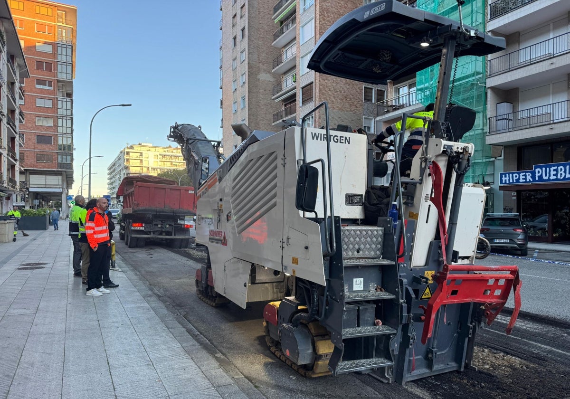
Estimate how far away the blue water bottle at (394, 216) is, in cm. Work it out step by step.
Opposite edges: (395, 201), (394, 230)
True size ≈ 26.0 cm
Size in pixels = √((395 - 394)² + (230 - 201)²) = 29 px
Focal length ≈ 410 px
Depth = focal length · true size / size in pixels = 410 · 26.0 / 29 = 367.6 cm
